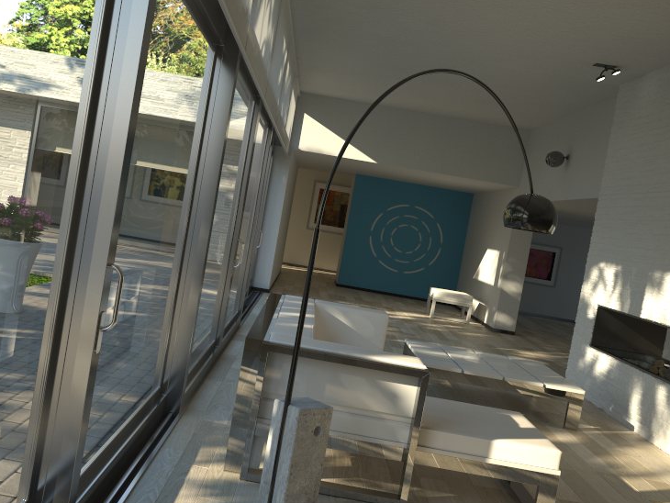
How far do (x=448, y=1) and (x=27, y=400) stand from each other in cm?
484

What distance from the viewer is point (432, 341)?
391 inches

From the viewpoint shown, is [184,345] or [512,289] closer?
[184,345]

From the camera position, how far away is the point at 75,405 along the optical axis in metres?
2.70

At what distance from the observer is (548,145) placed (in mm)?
11105

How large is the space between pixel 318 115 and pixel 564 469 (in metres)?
8.08

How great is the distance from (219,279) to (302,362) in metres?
2.34

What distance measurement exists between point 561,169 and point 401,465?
22.2 feet

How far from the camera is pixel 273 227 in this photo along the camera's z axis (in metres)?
12.2

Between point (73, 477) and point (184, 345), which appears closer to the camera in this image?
point (73, 477)

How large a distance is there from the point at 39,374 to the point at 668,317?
5.13 metres

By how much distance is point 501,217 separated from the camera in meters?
13.1

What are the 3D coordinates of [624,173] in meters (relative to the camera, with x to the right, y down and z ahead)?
(2.69, -0.72, 7.73)

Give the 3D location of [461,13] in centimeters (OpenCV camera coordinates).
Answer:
(101, -191, 658)

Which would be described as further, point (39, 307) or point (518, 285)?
point (518, 285)

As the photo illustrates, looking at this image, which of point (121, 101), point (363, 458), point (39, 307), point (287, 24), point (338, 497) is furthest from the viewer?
point (287, 24)

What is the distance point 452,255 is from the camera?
1576 centimetres

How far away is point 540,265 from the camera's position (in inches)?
666

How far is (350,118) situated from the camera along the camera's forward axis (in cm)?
1218

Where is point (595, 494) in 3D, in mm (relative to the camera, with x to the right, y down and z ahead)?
(1432, 1339, 4582)

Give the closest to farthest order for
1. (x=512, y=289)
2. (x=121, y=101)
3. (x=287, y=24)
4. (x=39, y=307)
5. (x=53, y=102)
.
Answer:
(x=53, y=102)
(x=39, y=307)
(x=121, y=101)
(x=287, y=24)
(x=512, y=289)

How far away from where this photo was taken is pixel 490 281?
516 inches

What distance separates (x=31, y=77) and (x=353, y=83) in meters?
8.84
